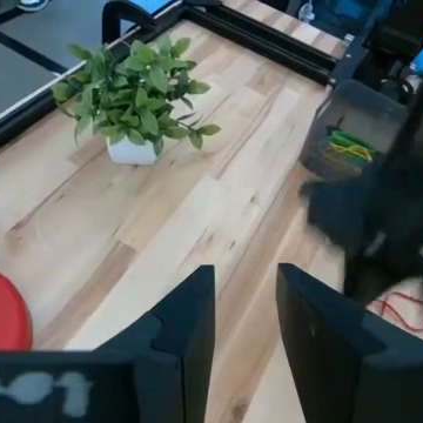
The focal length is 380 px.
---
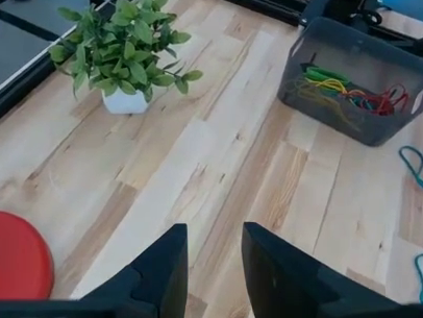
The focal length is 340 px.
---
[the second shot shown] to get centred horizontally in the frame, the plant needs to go right.
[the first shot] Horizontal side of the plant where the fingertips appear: right
